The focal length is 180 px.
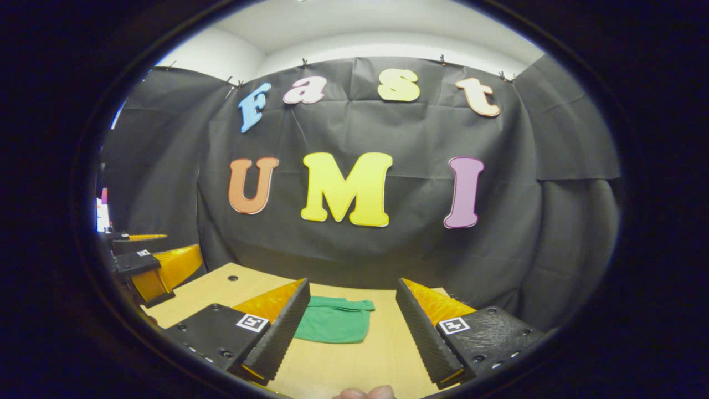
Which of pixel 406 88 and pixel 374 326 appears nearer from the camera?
pixel 374 326

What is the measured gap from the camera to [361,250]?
66.5 cm

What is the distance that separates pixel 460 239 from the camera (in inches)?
24.22

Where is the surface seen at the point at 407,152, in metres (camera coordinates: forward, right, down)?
(0.647, 0.203, -0.233)

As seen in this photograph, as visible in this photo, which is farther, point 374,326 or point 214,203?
point 214,203

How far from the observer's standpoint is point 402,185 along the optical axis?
64.0 centimetres

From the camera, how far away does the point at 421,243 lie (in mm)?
636

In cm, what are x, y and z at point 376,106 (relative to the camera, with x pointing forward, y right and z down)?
(68.1, 9.4, -49.9)

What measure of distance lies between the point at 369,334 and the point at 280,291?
0.50 metres

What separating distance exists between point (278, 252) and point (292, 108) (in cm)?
79.4

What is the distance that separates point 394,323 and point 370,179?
605 mm

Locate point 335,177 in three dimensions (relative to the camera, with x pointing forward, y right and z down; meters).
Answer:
(0.682, -0.078, -0.120)

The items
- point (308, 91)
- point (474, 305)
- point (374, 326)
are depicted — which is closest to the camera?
point (374, 326)

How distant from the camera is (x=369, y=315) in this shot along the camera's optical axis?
1.722 feet

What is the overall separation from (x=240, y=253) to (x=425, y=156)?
1019 mm

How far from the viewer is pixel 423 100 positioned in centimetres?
65.2

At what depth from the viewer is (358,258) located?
2.204ft

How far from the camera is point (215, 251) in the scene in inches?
30.49

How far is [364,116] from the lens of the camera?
68.6cm

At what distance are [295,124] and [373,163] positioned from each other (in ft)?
1.42

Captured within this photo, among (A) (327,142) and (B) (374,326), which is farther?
(A) (327,142)

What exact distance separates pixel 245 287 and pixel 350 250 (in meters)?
0.51

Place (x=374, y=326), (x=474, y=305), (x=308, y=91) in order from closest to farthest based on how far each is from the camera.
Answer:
(x=374, y=326) < (x=474, y=305) < (x=308, y=91)
